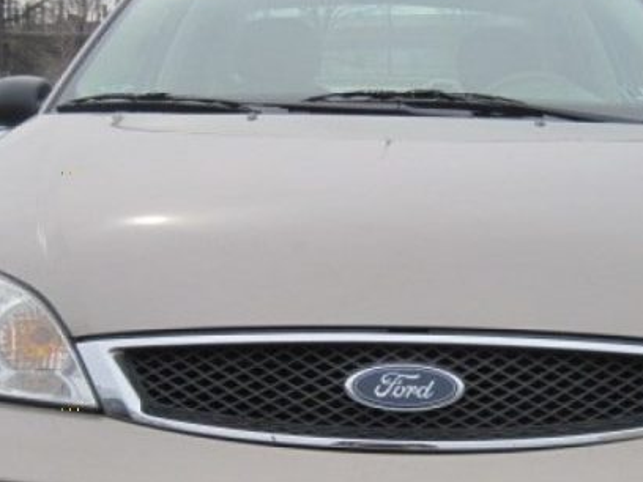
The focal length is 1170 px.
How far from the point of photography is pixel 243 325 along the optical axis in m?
1.64

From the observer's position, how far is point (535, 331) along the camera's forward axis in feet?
5.35

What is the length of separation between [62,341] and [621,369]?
2.62 ft

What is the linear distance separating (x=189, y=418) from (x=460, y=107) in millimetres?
1167

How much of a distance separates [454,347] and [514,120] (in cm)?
92

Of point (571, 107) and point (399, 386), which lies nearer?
point (399, 386)

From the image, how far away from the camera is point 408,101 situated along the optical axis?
100 inches

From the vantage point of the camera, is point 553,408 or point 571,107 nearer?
point 553,408

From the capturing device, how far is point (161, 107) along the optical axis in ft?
8.25

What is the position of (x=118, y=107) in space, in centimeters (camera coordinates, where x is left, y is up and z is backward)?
(43, 28, -254)

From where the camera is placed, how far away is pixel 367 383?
63.1 inches

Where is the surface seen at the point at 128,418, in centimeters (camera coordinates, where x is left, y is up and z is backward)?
(27, -24, -161)

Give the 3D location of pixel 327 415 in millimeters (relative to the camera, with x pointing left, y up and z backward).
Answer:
(-7, -238, -1595)

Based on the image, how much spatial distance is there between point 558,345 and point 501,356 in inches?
3.2

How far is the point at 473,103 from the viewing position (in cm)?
254

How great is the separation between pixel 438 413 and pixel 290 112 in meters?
1.03

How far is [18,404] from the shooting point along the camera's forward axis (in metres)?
1.66

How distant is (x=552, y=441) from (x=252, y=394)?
0.42 metres

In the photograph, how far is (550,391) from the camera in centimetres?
160

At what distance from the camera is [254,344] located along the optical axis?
1.63 meters
